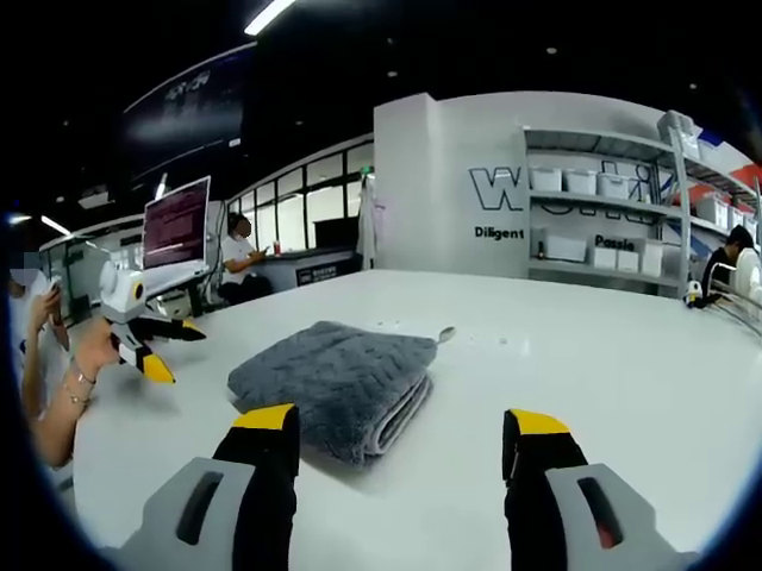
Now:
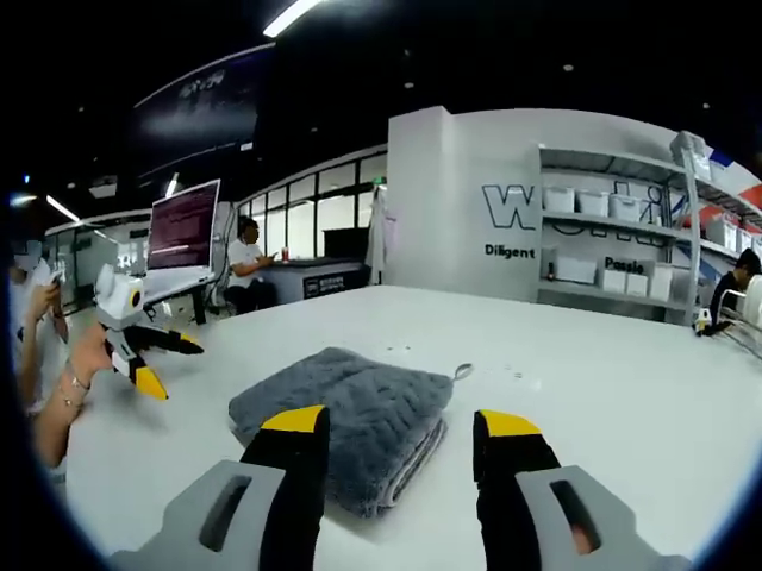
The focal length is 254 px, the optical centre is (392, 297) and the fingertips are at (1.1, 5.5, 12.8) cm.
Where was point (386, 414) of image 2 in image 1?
[372, 370]
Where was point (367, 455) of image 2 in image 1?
[356, 405]
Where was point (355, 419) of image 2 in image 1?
[343, 375]
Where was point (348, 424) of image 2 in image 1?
[337, 379]
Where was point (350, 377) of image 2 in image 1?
[340, 343]
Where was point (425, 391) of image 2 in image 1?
[409, 351]
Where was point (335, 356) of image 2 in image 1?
[325, 328]
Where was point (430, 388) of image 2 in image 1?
[414, 348]
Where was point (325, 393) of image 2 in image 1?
[317, 357]
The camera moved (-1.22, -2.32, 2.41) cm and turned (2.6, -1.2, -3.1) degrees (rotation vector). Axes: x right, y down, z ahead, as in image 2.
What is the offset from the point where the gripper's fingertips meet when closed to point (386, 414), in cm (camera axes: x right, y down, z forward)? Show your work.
In image 1: (372, 370)
Lens distortion: too large to triangulate
Depth by eye ≈ 20.0 cm
Right of the camera ≈ -0.5 cm
Down from the camera ≈ 10.0 cm
From the fingertips = (right, down, depth) − fingertips = (-0.5, 10.0, 20.0) − (1.1, 5.5, 12.8) = (-1.6, 4.5, 7.2) cm
Is that point where the fingertips would close? no
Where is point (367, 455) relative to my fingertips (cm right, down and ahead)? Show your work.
In image 1: (356, 405)
Lens distortion: too large to triangulate
Depth by eye ≈ 15.1 cm
Right of the camera ≈ -1.7 cm
Down from the camera ≈ 10.9 cm
From the fingertips = (right, down, depth) − fingertips = (-1.7, 10.9, 15.1) − (1.1, 5.5, 12.8) = (-2.8, 5.4, 2.3) cm
Is that point where the fingertips would close? no
